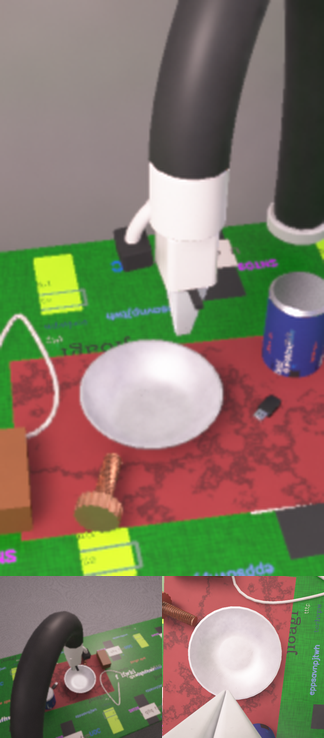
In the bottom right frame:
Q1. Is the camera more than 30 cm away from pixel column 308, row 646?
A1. no

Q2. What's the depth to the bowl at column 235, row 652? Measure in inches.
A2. 9.0 in

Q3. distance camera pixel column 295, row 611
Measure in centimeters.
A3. 22.7 cm

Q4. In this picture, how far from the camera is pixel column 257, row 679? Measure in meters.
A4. 0.218 m

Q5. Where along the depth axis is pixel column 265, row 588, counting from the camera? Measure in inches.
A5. 8.7 in

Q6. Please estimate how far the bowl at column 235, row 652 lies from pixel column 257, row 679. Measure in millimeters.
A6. 69 mm

